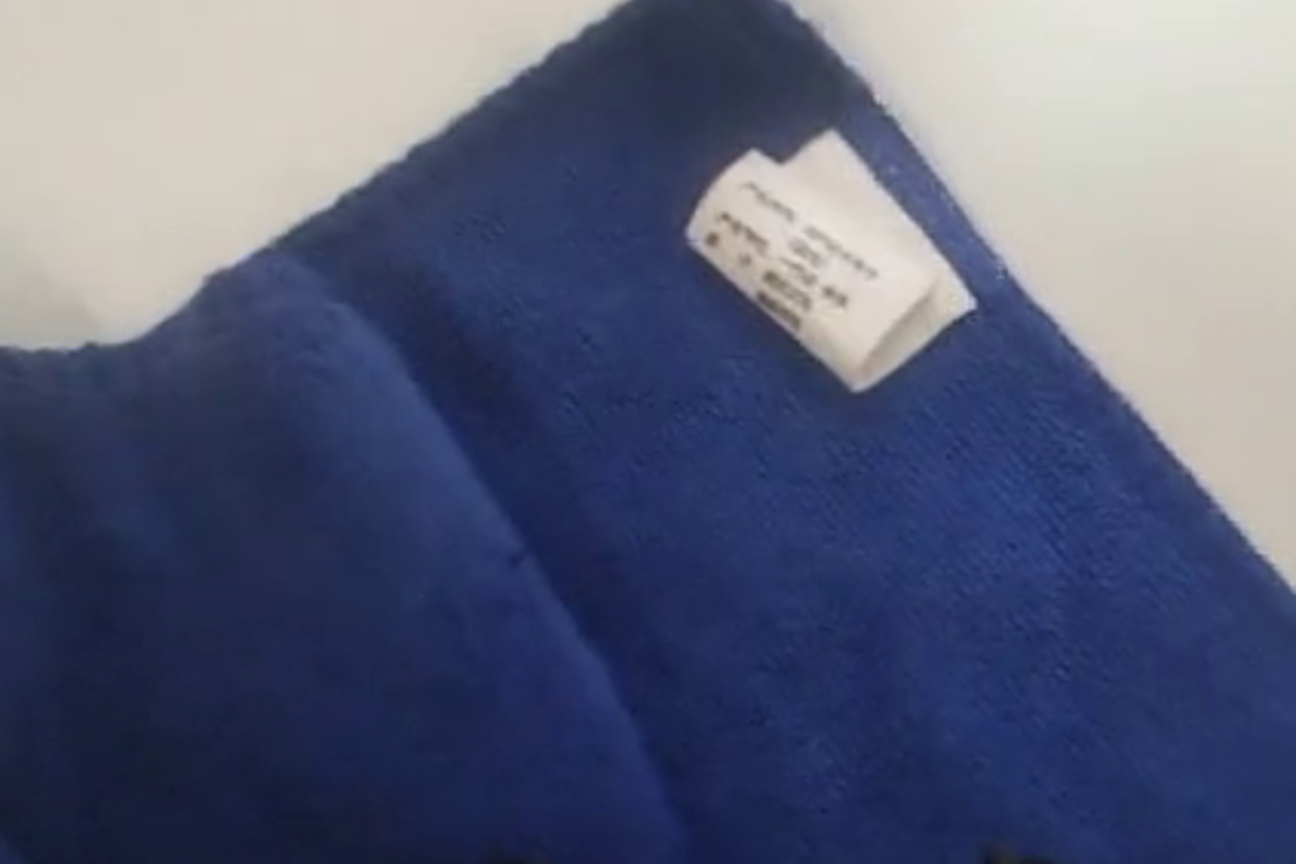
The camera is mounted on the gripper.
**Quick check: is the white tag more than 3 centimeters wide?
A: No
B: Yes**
A

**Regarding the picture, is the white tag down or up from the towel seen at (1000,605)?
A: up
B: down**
A

